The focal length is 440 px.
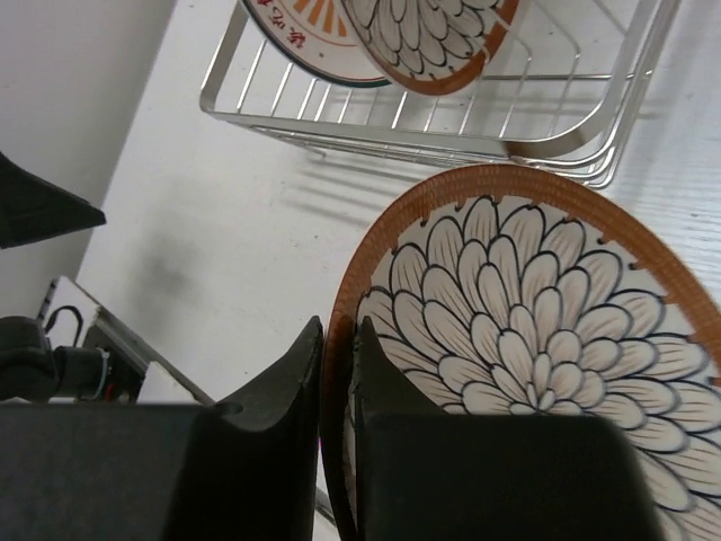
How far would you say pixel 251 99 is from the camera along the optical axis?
514 millimetres

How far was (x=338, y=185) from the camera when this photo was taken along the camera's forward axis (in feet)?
1.276

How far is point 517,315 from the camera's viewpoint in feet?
0.474

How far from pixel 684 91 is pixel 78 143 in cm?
86.5

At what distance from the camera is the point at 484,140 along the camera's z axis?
0.196 m

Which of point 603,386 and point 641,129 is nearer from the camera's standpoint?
point 603,386

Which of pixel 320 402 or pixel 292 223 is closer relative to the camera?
pixel 320 402

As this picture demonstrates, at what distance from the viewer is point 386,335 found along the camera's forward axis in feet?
0.480

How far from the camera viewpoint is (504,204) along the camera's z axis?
144 mm

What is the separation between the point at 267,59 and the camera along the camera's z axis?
0.513 meters

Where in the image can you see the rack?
(372, 124)

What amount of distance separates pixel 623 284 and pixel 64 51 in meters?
0.896

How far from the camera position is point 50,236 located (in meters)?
0.396

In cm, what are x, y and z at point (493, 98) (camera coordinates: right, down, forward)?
(9.4, -12.6, 30.9)

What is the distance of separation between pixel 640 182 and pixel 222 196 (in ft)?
1.352

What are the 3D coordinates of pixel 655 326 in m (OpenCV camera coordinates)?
(0.085, 0.014, 0.125)

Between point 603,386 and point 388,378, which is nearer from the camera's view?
point 388,378

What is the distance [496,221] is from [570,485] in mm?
122
